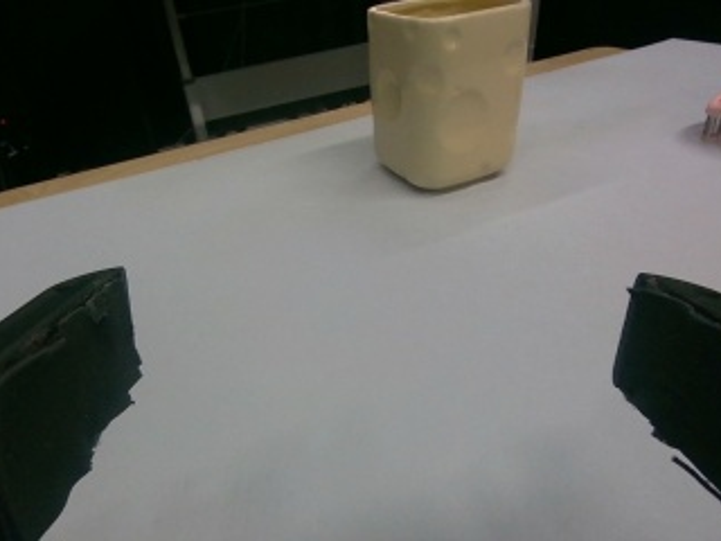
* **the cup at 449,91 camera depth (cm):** 29.8
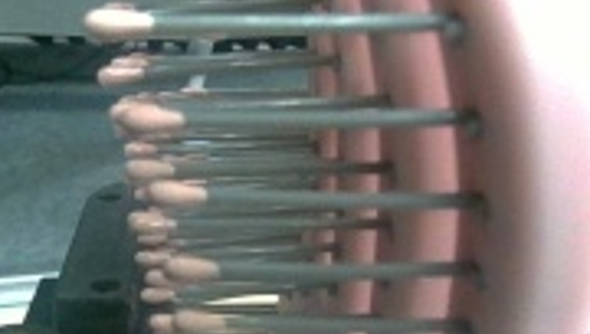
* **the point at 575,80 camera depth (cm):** 5.3
